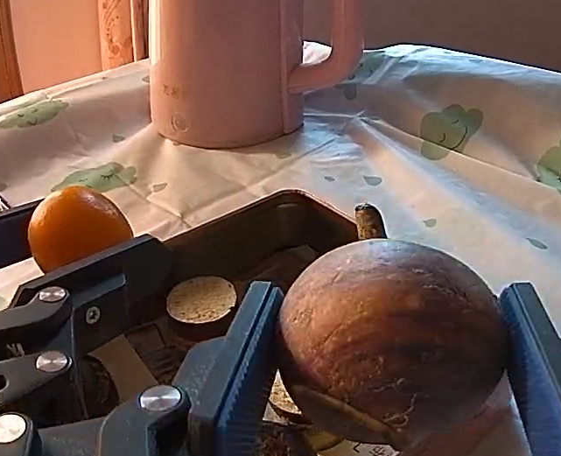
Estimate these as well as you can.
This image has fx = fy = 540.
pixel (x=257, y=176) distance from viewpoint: 388 millimetres
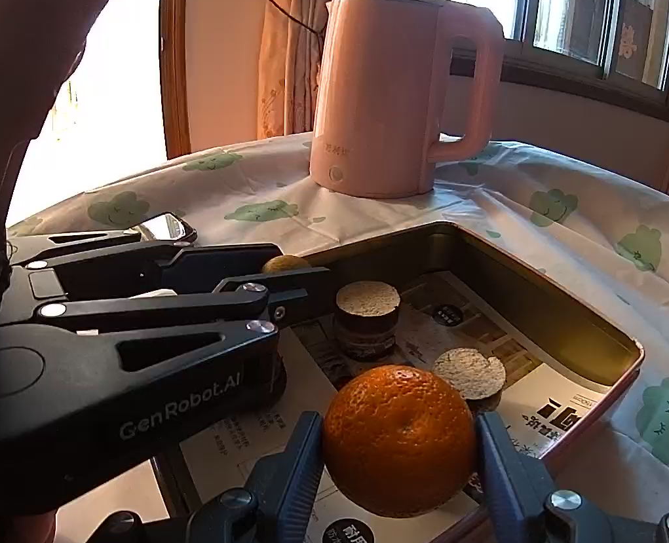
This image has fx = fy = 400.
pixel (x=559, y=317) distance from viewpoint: 186 millimetres
